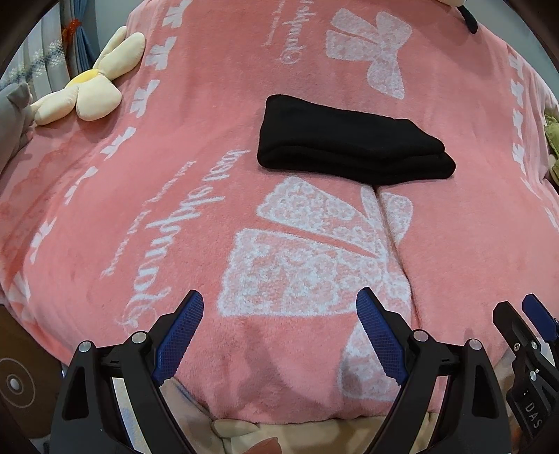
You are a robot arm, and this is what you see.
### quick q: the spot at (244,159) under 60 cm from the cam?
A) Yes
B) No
A) Yes

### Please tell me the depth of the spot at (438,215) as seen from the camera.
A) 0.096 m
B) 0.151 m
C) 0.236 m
C) 0.236 m

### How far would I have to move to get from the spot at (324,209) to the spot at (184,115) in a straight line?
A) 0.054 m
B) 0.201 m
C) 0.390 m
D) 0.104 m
C) 0.390 m

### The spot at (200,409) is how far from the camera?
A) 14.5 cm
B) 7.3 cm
A) 14.5 cm

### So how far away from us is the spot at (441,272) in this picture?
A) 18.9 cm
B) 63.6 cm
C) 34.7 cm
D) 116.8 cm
A) 18.9 cm

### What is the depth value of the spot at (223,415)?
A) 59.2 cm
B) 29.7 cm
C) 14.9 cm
C) 14.9 cm

